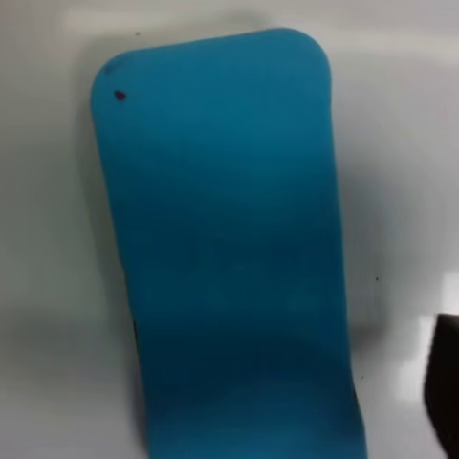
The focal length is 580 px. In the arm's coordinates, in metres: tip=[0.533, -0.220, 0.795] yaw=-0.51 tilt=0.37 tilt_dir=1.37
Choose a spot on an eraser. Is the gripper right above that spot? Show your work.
Eraser: pixel (219, 249)
Spot straight below the gripper: (209, 349)
Offset right in the image ≈ 0.002 m
Offset up in the image ≈ 0.024 m
Image right, in the arm's axes = (cos(yaw), sin(yaw)) = (cos(-0.51), sin(-0.51)) = (0.873, -0.488)
Image up, in the arm's axes = (-sin(yaw), cos(yaw)) = (0.488, 0.873)
Move = offset right × image right + offset up × image up = 0.002 × (0.873, -0.488) + 0.024 × (0.488, 0.873) = (0.013, 0.020) m
New position = tip + move = (0.533, -0.220) + (0.013, 0.020) = (0.546, -0.200) m
Length of the move = √(0.013² + 0.020²) = 0.024 m
Lined up (within 0.02 m)? 0.024 ≥ 0.02, so no
